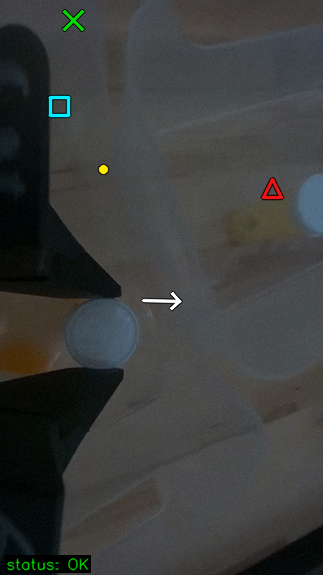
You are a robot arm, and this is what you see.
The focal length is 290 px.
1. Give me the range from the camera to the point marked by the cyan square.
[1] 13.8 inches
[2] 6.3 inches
[2] 6.3 inches
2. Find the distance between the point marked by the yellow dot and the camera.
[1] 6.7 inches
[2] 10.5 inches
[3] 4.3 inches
[1] 6.7 inches
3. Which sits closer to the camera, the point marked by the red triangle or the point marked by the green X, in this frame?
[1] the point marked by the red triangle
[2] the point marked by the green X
[2] the point marked by the green X
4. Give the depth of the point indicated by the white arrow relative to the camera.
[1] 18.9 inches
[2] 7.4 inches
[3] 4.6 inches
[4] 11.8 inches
[2] 7.4 inches
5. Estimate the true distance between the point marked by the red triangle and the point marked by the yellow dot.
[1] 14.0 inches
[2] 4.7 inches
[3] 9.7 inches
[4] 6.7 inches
[2] 4.7 inches
